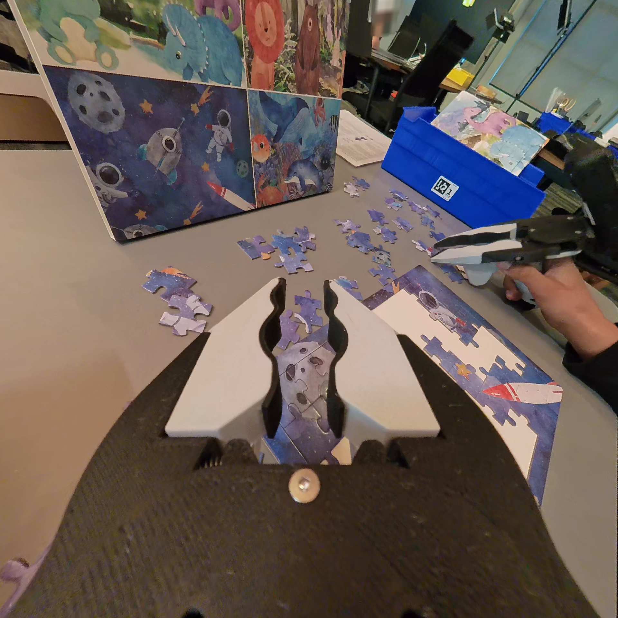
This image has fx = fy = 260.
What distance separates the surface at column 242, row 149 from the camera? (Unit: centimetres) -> 26.4 centimetres
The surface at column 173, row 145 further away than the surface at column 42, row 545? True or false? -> True
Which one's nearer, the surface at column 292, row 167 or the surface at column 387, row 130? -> The surface at column 292, row 167
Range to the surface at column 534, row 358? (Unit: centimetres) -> 31.4 centimetres
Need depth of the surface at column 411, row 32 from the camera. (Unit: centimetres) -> 311.9 centimetres
